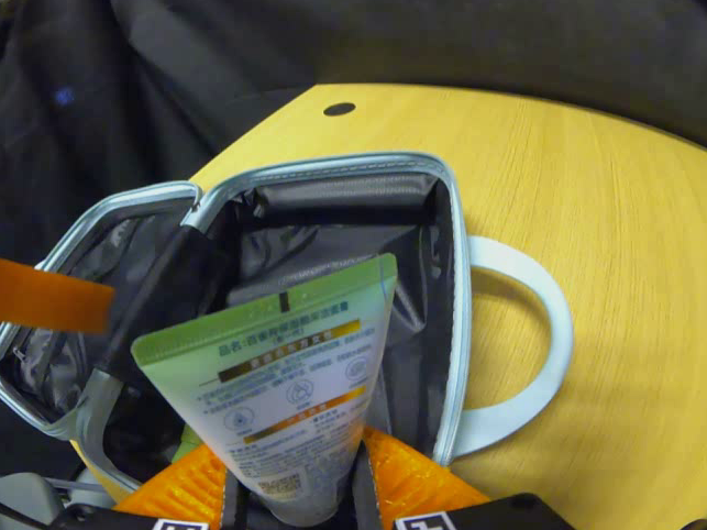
**Question:** Less than 0.04m from the camera: is that where the surface at (301,387) is? (Y/N)
**Answer:** N

**Question:** Less than 0.11m from the camera: is that where the surface at (335,289) is? (Y/N)
**Answer:** Y

**Question:** Less than 0.24m from the camera: is that where the surface at (62,217) is? (Y/N)
**Answer:** N

**Question:** Less than 0.2m from the camera: is that where the surface at (129,45) is? (Y/N)
**Answer:** N

